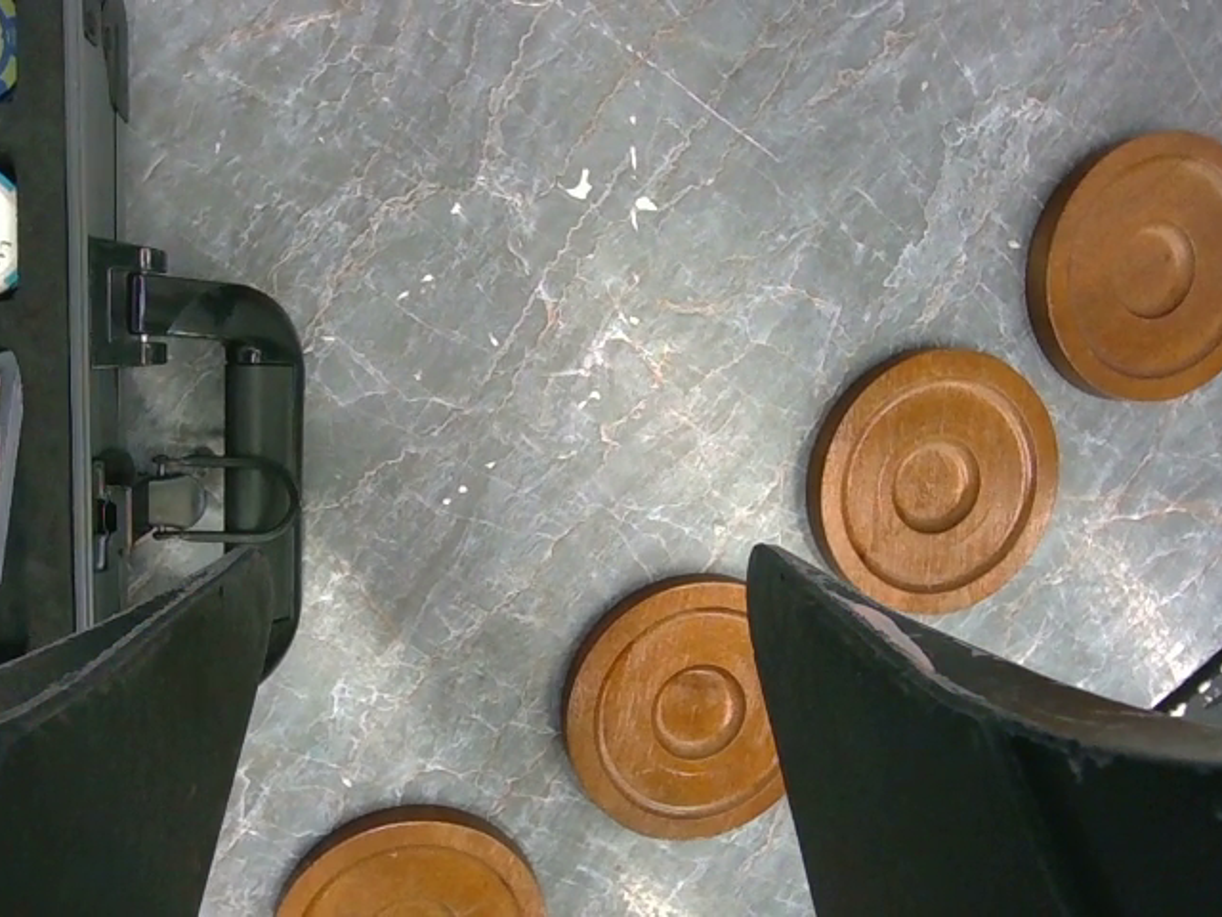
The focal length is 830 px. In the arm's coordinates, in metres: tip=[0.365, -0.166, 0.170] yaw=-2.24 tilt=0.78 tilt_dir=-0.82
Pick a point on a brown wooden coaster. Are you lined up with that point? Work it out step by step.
Brown wooden coaster: at (1152, 243)
Spot straight below the gripper: (442, 465)
Error right in the picture ≈ 0.295 m
Error up in the picture ≈ 0.086 m
Picture right, in the arm's axes = (cos(yaw), sin(yaw)) = (cos(-2.24), sin(-2.24)) = (-0.620, -0.784)
Picture up, in the arm's axes = (-sin(yaw), cos(yaw)) = (0.784, -0.620)
Move = error right × picture right + error up × picture up = 0.295 × (-0.620, -0.784) + 0.086 × (0.784, -0.620) = (-0.115, -0.285) m
Goal = tip + move = (0.365, -0.166) + (-0.115, -0.285) = (0.250, -0.451) m
Length of the move = √((-0.115)² + (-0.285)²) = 0.307 m
Lined up (within 0.02 m)? 0.307 ≥ 0.02, so no
